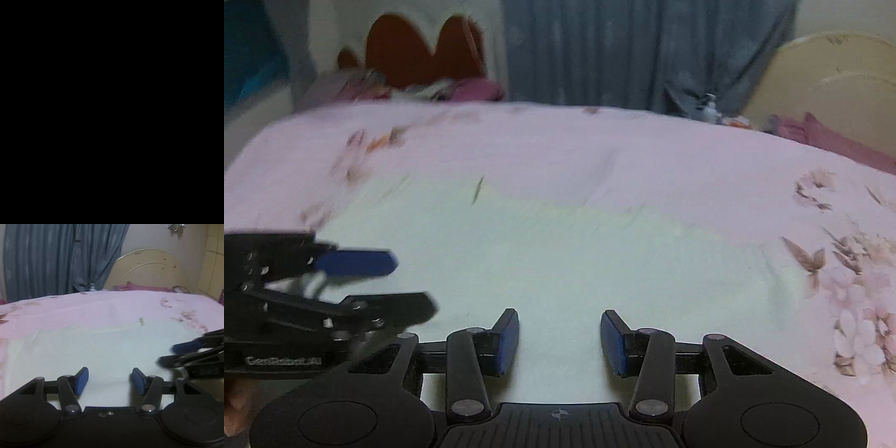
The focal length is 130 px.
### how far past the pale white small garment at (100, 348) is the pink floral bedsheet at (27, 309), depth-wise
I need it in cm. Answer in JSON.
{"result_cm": 7.2}

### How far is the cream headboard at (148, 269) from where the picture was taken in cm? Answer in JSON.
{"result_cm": 157.9}

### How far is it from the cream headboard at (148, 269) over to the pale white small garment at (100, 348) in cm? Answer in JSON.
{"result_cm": 174.8}

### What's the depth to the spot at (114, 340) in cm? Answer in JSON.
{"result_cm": 23.0}

